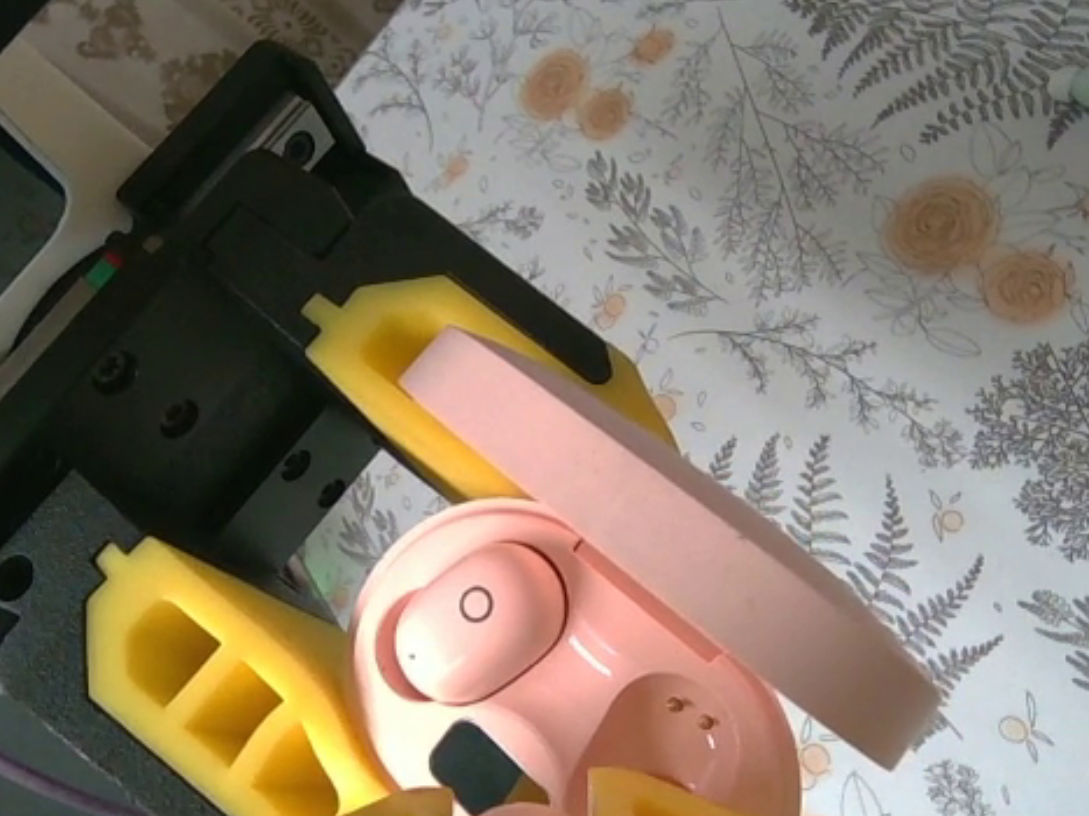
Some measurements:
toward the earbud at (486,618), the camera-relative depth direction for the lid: farther
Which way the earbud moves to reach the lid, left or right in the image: right.
